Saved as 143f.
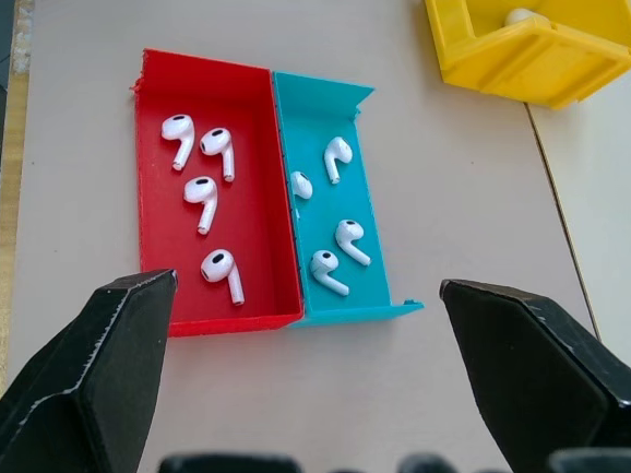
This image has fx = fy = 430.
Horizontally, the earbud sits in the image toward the left.
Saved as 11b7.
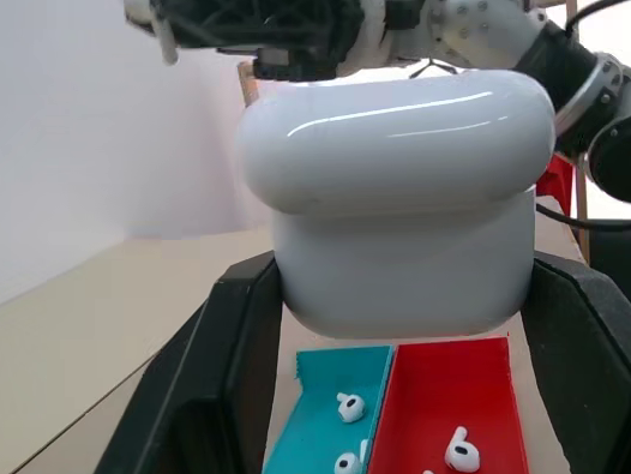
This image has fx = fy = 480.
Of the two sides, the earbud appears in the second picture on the right.
